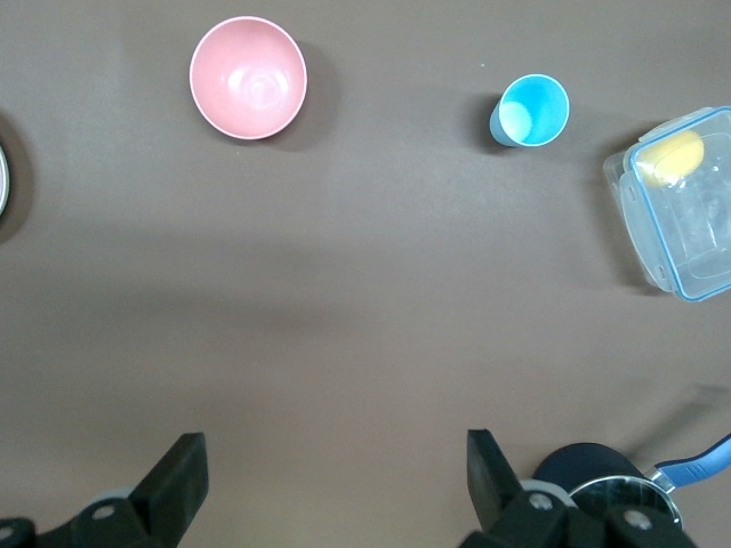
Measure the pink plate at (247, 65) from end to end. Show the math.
True span ≈ 13.3 cm
Edges: (205, 35), (291, 120)
Apparent span = sqrt((291 - 205)^2 + (120 - 35)^2) = 121 px
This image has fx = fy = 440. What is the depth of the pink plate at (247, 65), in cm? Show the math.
Depth = focal length * true span / apparent span = 440 * 13.3 / 121 = 48.4 cm
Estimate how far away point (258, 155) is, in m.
0.57
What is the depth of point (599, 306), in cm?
59.7
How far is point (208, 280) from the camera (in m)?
0.59
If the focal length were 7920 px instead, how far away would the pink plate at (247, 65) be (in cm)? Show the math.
Depth = focal length * true span / apparent span = 7920 * 13.3 / 121 = 870.5 cm
